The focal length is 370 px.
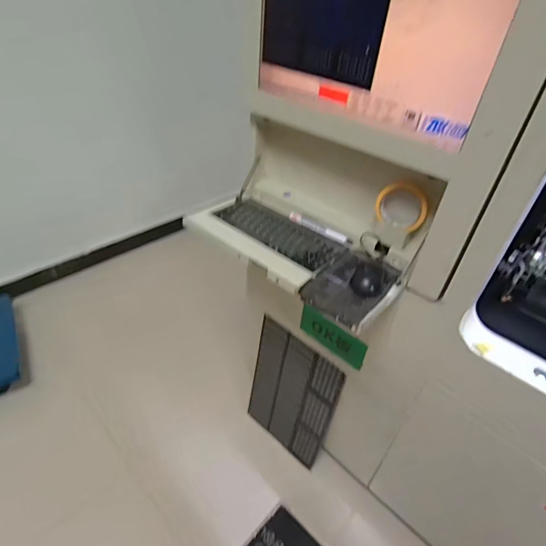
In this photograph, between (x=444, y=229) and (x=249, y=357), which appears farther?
(x=249, y=357)

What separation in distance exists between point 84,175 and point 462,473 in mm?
1872

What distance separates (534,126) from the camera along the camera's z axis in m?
0.47

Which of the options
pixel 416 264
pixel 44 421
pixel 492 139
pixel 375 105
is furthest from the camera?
pixel 44 421

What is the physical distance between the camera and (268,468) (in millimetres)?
1358

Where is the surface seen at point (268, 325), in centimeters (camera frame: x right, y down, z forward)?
(-1.4, 15.6, 110.0)

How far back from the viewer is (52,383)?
146.4 centimetres

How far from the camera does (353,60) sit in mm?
586

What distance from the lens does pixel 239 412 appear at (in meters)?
1.46

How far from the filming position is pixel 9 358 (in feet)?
4.81

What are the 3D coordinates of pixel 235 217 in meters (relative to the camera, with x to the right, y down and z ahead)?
(-0.083, -0.122, 0.816)

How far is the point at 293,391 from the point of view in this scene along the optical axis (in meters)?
1.15

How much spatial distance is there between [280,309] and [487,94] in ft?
2.27

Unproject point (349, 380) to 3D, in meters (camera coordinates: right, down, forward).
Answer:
(0.201, 0.284, 0.977)

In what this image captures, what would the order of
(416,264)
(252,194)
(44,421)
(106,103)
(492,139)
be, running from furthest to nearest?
(106,103) > (44,421) > (252,194) > (416,264) > (492,139)

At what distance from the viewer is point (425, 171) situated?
1.951ft

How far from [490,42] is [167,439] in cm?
148.9

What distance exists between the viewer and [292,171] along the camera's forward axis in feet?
2.76

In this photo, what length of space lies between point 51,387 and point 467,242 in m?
1.55

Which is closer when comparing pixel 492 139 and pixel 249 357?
pixel 492 139

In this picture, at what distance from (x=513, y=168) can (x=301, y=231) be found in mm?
396

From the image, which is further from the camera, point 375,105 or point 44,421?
point 44,421

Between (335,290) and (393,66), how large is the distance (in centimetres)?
36.1
